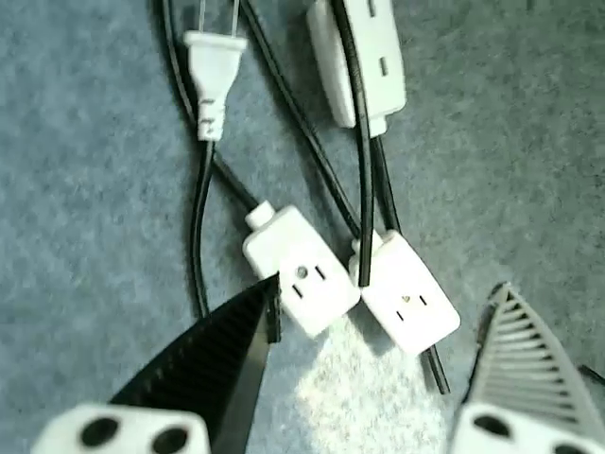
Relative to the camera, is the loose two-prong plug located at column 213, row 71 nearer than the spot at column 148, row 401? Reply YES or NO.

NO

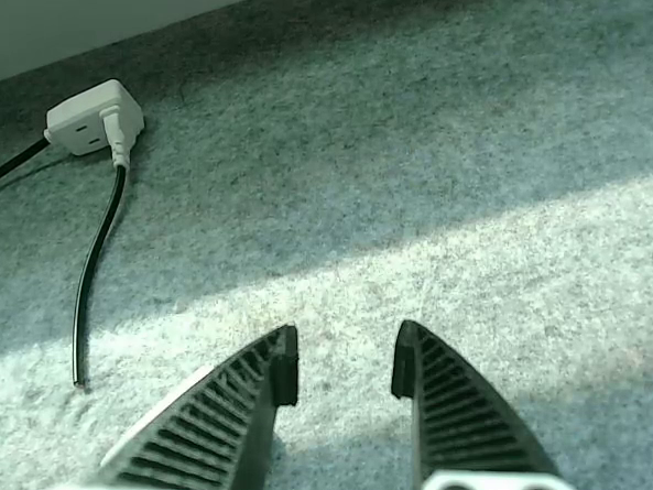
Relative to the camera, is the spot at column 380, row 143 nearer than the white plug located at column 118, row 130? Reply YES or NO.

YES

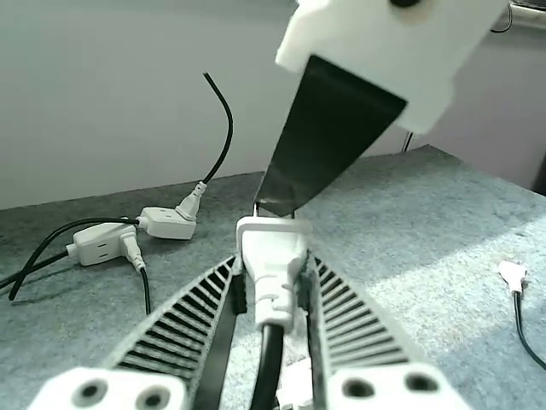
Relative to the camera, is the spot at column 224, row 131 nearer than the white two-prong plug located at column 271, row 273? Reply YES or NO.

NO

